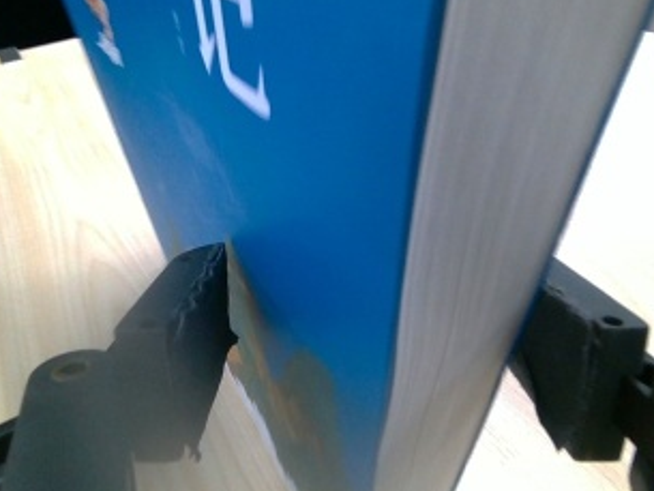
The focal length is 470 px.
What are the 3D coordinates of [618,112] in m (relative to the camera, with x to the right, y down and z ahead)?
(0.212, -0.097, 0.341)

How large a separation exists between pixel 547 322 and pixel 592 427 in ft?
0.055

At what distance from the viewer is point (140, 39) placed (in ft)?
0.312

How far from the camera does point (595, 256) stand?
0.231m

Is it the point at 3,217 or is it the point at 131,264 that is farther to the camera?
the point at 3,217

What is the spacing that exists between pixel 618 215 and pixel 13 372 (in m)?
0.303

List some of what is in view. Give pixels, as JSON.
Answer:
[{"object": "book", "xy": [316, 153]}]

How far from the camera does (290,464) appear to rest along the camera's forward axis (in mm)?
148

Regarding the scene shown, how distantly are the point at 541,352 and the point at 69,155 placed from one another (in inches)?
13.29

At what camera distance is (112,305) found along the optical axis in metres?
0.215

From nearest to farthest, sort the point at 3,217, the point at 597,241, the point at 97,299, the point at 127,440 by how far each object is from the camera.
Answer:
the point at 127,440 → the point at 97,299 → the point at 597,241 → the point at 3,217

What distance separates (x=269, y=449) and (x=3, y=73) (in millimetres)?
479

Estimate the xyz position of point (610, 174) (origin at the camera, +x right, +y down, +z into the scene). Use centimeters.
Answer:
(17.1, -4.3, 28.3)

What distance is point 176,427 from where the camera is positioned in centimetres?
7.0

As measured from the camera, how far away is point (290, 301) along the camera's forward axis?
0.091 metres

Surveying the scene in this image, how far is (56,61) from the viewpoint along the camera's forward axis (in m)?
0.469

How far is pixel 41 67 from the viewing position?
45.8cm

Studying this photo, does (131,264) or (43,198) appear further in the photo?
(43,198)
